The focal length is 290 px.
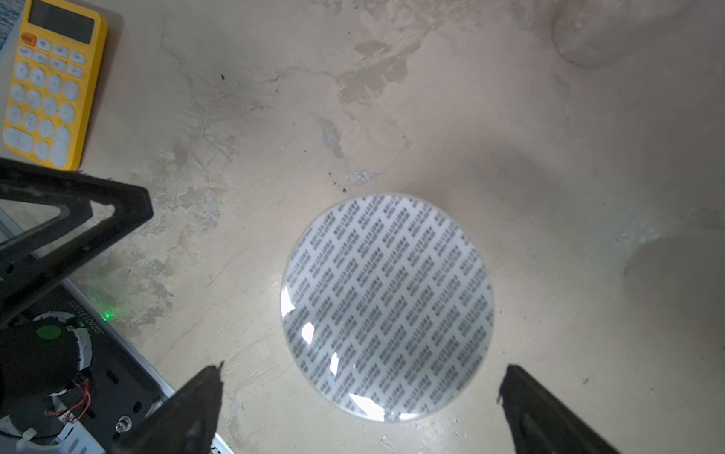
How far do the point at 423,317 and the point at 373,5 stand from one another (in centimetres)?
23.4

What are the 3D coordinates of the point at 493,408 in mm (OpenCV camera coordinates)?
(100, 129, 222)

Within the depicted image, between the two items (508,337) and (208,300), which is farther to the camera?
(208,300)

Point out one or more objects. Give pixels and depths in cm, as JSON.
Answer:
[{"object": "round grey-printed lid", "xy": [387, 307], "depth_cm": 11.4}, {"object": "yellow calculator", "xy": [52, 81], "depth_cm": 26.2}]

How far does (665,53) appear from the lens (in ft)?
0.66

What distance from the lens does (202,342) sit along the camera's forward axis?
0.847ft

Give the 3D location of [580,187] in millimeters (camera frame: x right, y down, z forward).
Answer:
(160, -27, 211)

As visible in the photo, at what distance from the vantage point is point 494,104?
8.63 inches

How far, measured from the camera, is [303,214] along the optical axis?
0.797 ft

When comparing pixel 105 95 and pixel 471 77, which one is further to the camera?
pixel 105 95

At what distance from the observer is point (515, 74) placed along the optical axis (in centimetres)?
21.7

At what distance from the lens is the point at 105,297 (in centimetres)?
27.3

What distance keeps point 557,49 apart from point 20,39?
0.47m

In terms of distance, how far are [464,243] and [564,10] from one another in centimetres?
19.8

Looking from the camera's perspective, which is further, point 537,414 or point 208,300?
point 208,300

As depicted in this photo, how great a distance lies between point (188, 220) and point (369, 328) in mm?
219

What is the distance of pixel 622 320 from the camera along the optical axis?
208 millimetres

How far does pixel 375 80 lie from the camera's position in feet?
0.76
